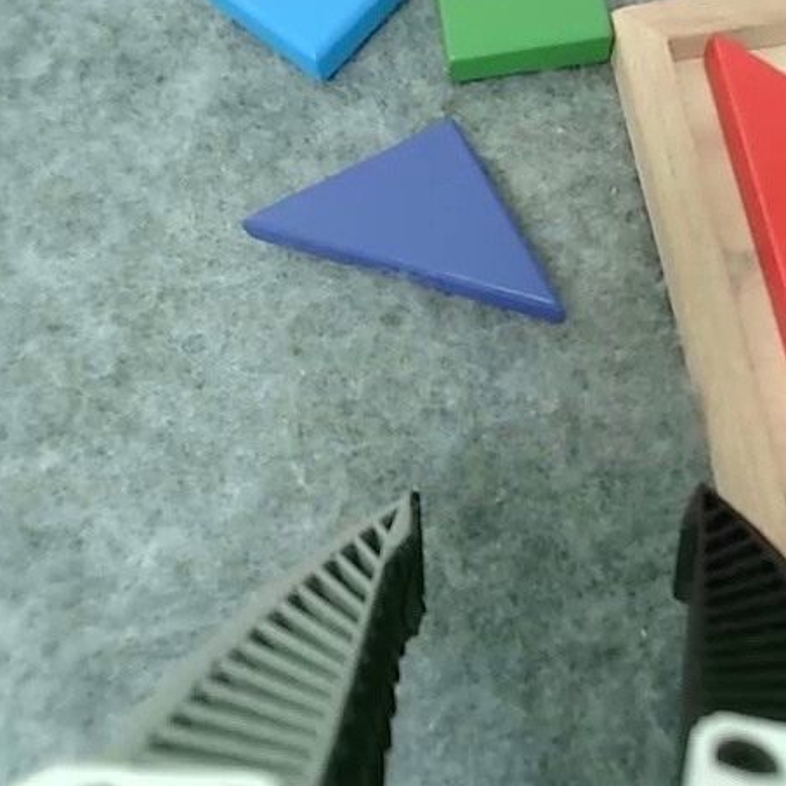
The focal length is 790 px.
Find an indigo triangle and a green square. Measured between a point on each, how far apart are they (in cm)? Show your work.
Indigo triangle: at (415, 222), depth ≈ 12.8 cm
Green square: at (519, 30), depth ≈ 13.8 cm
Offset across the image ≈ 4.0 cm
Depth offset = 13.8 − 12.8 = 1.0 cm
Total distance = √(offset across the image² + depth offset²) = √(4.0² + 1.0²) = 4.1 cm
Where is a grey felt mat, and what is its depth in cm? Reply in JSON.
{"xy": [165, 446], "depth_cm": 12.3}
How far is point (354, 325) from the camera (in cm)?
12.8
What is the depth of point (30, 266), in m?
0.130
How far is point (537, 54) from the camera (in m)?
0.138
